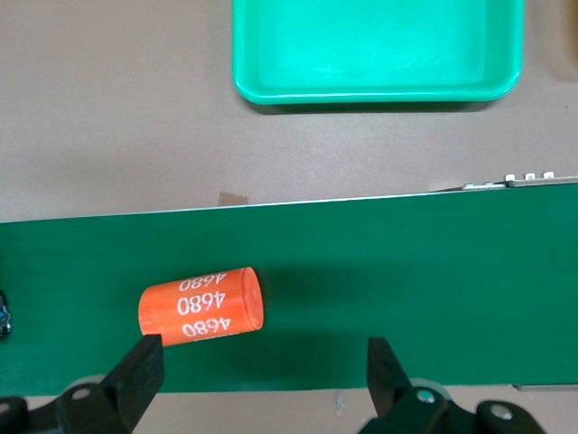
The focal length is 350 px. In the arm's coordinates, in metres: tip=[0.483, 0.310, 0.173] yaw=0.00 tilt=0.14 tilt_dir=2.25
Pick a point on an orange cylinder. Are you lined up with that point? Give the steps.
Orange cylinder: at (215, 305)
Where the gripper would land: (289, 294)
Gap right in the picture ≈ -0.043 m
Gap up in the picture ≈ 0.004 m
Picture right, in the arm's axes = (cos(yaw), sin(yaw)) = (cos(0.00), sin(0.00)) = (1.000, 0.000)
Picture up, in the arm's axes = (-sin(yaw), cos(yaw)) = (0.000, 1.000)
Move = gap right × picture right + gap up × picture up = -0.043 × (1.000, 0.000) + 0.004 × (0.000, 1.000) = (-0.043, 0.004) m
Goal = tip + move = (0.483, 0.310) + (-0.043, 0.004) = (0.440, 0.314) m
Distance to move = √((-0.043)² + 0.004²) = 0.043 m
Lined up (within 0.02 m)? 0.043 ≥ 0.02, so no
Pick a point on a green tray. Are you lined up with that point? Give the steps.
Green tray: at (300, 50)
Where the gripper would land: (289, 294)
Gap right in the picture ≈ 0.008 m
Gap up in the picture ≈ 0.221 m
Picture right, in the arm's axes = (cos(yaw), sin(yaw)) = (cos(0.00), sin(0.00)) = (1.000, 0.000)
Picture up, in the arm's axes = (-sin(yaw), cos(yaw)) = (0.000, 1.000)
Move = gap right × picture right + gap up × picture up = 0.008 × (1.000, 0.000) + 0.221 × (0.000, 1.000) = (0.008, 0.221) m
Goal = tip + move = (0.483, 0.310) + (0.008, 0.221) = (0.491, 0.531) m
Distance to move = √(0.008² + 0.221²) = 0.221 m
Lined up (within 0.02 m)? 0.221 ≥ 0.02, so no
